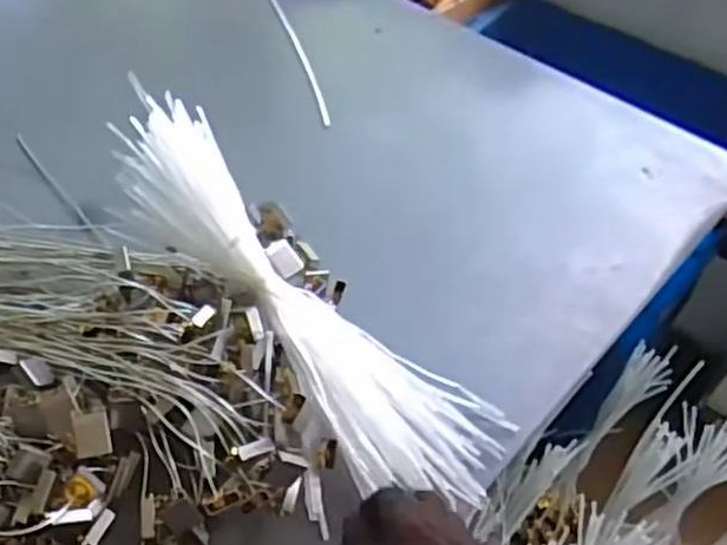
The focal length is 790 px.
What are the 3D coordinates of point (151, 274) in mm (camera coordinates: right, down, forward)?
(-187, 2, 682)

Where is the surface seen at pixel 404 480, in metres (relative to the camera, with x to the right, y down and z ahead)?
(0.032, 0.169, 0.630)

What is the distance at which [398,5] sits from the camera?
4.425 ft

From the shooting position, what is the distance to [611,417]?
126.1 cm

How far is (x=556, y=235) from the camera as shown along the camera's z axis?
978mm

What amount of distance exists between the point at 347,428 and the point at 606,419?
0.743 m

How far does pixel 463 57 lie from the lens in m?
1.237

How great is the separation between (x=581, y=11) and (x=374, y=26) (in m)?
0.553

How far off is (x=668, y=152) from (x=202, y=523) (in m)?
0.816

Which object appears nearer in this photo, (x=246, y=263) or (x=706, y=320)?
(x=246, y=263)

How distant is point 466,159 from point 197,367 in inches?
20.45

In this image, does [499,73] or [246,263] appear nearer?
[246,263]

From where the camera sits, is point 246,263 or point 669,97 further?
point 669,97

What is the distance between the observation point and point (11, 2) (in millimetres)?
1294

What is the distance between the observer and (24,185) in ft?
2.878

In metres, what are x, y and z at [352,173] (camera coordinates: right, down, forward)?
(-0.019, -0.113, 0.986)

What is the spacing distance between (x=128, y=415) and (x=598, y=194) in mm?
650

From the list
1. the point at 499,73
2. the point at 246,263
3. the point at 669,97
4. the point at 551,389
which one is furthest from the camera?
the point at 669,97

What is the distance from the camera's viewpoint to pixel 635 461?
1.193m

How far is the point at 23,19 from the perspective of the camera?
1.280 meters

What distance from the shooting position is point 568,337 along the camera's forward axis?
869 mm

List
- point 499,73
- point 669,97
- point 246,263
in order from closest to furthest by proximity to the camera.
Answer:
point 246,263 → point 499,73 → point 669,97

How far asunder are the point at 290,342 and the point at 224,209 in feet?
0.437
